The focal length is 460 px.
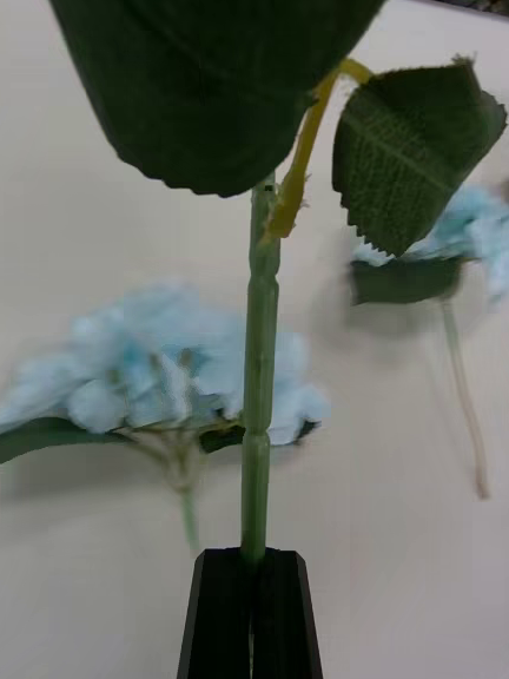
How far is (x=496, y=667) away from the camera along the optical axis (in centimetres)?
43.0

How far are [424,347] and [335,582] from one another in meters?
0.229

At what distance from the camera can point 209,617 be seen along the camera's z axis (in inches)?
3.26

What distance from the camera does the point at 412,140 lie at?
7.7 centimetres

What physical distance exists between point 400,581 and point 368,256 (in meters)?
0.275

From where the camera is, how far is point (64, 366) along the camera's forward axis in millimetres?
228

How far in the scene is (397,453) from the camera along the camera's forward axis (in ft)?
1.348

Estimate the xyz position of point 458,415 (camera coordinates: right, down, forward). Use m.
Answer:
(0.204, 0.076, 0.461)

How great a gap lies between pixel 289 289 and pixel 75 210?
6.73 inches

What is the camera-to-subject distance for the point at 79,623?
0.264m

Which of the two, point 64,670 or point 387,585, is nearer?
point 64,670

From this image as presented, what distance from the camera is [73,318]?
11.42 inches

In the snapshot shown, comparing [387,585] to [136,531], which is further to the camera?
[387,585]

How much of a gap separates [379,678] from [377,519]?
118 mm

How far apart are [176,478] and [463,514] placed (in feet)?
0.970

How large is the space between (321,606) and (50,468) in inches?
8.81

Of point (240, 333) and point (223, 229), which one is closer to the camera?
point (240, 333)

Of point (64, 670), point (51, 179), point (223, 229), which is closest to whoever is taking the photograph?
point (64, 670)

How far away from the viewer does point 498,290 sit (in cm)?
37.6

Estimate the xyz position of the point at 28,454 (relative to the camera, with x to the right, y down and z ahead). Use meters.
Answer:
(-0.130, 0.066, 0.265)

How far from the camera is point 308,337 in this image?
0.381 meters

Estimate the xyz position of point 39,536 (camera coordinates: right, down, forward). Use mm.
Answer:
(-122, 112, 261)

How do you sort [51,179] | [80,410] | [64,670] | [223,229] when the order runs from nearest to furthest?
[80,410] → [64,670] → [51,179] → [223,229]
